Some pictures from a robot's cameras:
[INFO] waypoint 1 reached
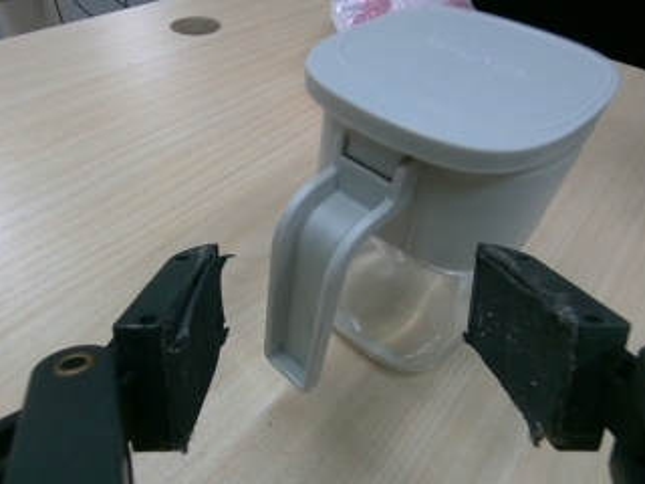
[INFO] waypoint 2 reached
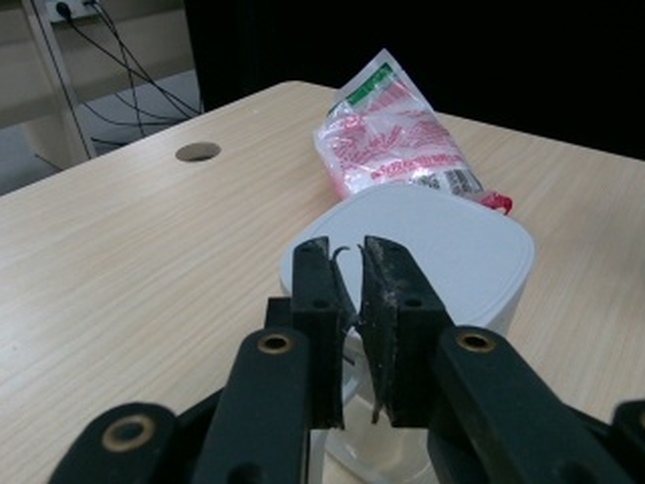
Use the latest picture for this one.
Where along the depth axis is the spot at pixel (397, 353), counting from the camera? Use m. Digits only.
0.079
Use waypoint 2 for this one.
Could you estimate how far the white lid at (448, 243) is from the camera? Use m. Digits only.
0.157
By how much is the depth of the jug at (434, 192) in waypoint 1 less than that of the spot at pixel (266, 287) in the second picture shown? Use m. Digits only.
0.187
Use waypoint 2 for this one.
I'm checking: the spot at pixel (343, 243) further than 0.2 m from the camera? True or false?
false
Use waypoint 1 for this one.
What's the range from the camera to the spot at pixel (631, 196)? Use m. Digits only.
0.277
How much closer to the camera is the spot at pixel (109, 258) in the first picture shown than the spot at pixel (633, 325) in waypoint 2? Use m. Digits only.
0.068
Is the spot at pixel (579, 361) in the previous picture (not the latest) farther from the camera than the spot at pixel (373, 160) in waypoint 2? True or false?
false
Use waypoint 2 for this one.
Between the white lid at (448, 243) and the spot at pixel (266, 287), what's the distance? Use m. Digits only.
0.168
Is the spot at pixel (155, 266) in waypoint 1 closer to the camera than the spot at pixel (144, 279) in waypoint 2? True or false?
true
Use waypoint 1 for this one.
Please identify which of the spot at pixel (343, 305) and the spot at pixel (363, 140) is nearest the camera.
spot at pixel (363, 140)
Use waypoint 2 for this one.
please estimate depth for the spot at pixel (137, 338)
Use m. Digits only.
0.263
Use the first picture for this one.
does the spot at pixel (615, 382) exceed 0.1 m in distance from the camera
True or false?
false
